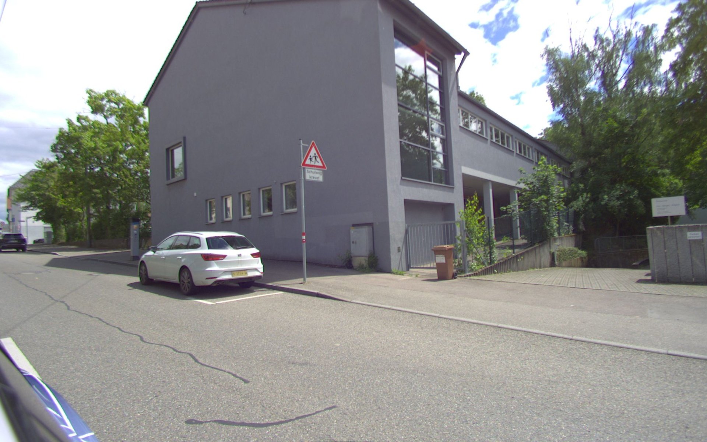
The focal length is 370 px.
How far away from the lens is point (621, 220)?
26.5 m

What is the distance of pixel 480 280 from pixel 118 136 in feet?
106

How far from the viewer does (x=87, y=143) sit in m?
30.6

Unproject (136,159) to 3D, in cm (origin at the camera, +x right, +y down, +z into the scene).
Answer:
(-1747, -480, 3029)

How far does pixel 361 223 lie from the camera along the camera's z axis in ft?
41.0

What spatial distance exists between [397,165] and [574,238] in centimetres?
1582

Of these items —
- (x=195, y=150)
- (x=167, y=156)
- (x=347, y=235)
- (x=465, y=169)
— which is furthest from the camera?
(x=167, y=156)

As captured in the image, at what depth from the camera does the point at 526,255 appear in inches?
590

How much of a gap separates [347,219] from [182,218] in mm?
12714

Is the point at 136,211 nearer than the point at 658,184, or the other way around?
the point at 658,184

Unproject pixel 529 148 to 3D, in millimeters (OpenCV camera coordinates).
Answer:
(12813, -4847, 25912)

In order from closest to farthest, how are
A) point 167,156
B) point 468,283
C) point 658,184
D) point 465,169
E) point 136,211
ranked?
point 468,283 → point 465,169 → point 167,156 → point 658,184 → point 136,211

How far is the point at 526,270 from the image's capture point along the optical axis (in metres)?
13.1

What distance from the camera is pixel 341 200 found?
12953mm

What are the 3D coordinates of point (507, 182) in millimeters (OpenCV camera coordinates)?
(9232, -2113, 21281)

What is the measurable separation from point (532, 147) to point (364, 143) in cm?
1862

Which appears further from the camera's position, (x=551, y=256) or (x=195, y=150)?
(x=195, y=150)

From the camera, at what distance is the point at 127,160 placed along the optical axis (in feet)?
98.8

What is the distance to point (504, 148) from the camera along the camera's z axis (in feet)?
69.9

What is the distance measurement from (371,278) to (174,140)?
17360 millimetres

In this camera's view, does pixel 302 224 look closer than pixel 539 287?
No

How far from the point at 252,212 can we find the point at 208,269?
8.68 metres

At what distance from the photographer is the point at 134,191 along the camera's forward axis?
26970 mm
